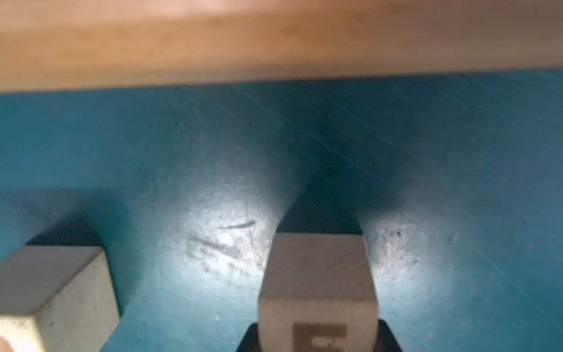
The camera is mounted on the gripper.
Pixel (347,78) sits 89 millimeters from the camera.
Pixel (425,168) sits 94 millimeters from the camera.
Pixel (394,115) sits 90 millimeters from the camera.
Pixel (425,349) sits 114 millimeters from the camera.
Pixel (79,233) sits 115 millimeters from the camera.
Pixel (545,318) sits 105 millimeters from the camera.
